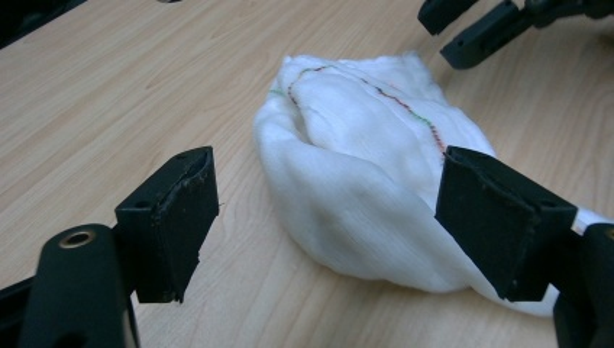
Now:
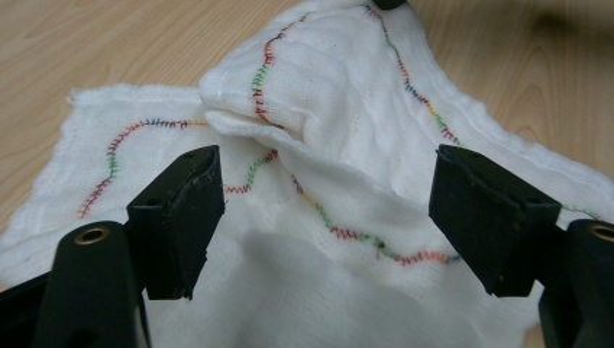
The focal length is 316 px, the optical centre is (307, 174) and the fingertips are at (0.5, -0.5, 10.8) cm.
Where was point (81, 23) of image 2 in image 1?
[245, 27]
